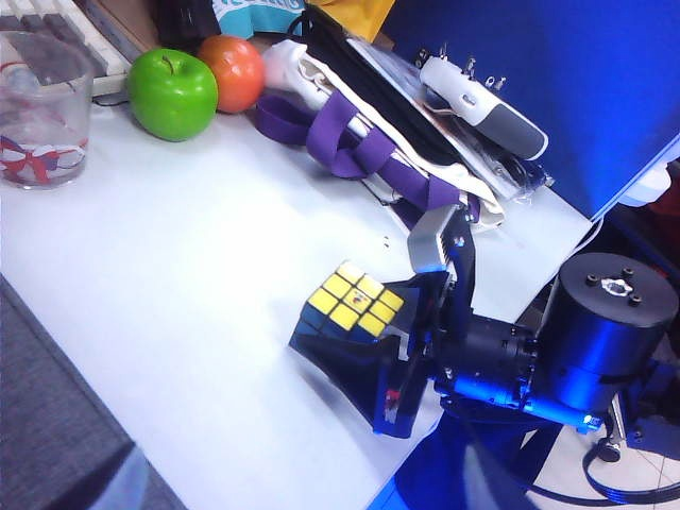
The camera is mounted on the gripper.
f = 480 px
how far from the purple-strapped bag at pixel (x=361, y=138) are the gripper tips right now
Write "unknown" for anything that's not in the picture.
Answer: The purple-strapped bag at pixel (x=361, y=138) is 44 cm away.
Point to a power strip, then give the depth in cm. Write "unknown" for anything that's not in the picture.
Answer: unknown
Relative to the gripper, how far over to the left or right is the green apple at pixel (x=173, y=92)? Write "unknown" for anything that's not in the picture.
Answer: 15 cm left or so.
